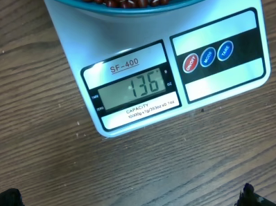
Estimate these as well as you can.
jaw tip to the white scale at 140,88 distance: 4 inches
